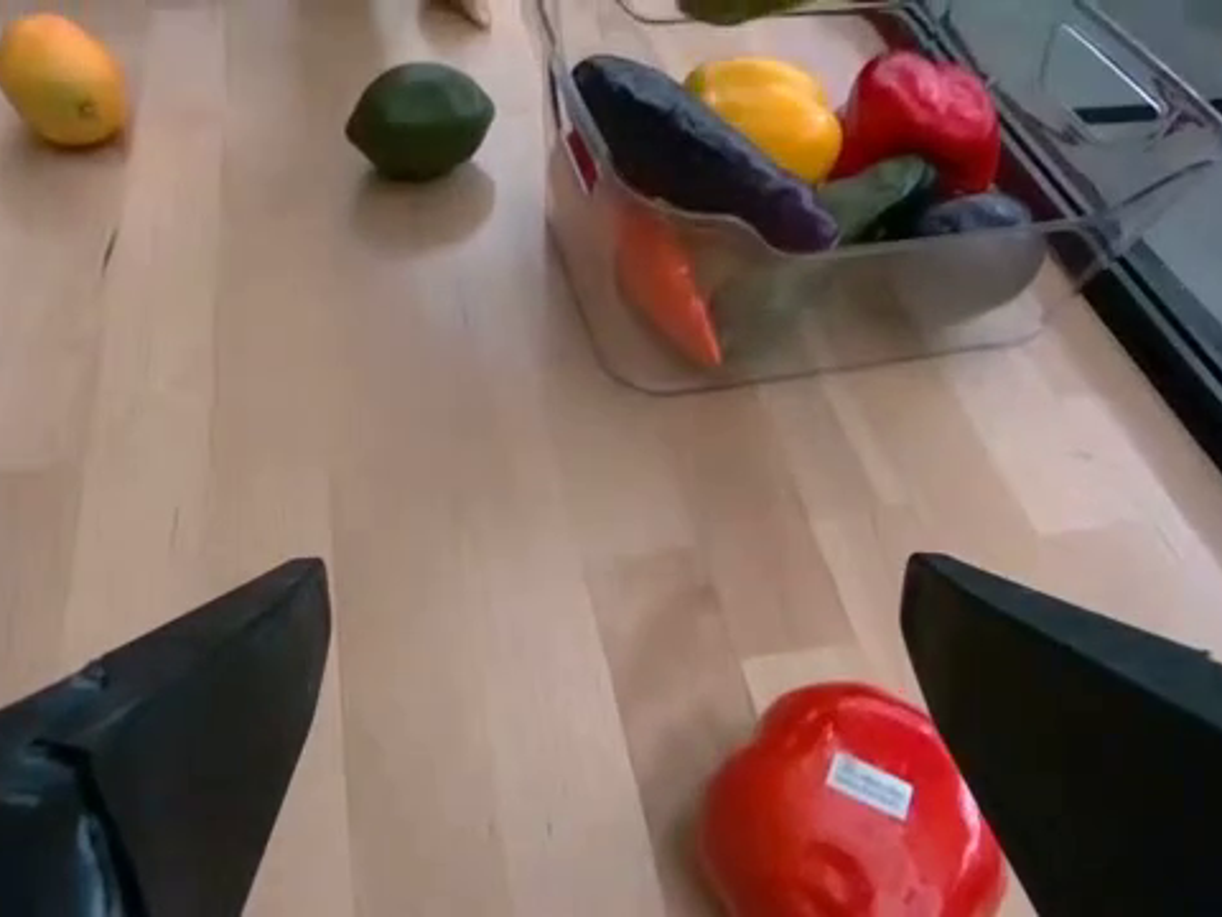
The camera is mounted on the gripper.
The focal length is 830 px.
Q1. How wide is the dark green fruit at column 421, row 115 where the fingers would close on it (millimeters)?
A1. Probably around 64 mm.

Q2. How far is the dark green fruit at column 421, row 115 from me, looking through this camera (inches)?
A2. Around 16.0 in.

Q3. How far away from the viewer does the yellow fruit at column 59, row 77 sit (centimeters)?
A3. I'd estimate 40.7 cm.

